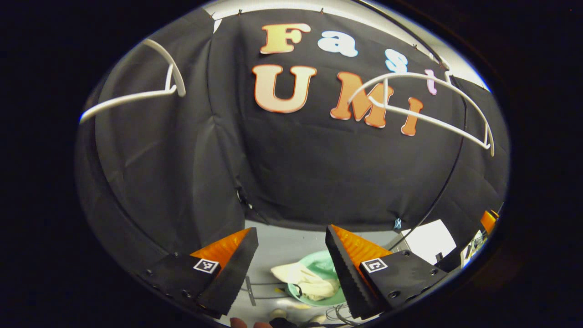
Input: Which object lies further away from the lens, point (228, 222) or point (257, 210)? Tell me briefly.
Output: Of the two, point (228, 222) and point (257, 210), the farther is point (257, 210).
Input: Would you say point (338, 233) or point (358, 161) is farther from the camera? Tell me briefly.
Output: Comparing point (338, 233) with point (358, 161), the object at greater depth is point (358, 161).
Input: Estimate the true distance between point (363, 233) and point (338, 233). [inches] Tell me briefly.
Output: The actual distance between point (363, 233) and point (338, 233) is close to 56.7 inches.
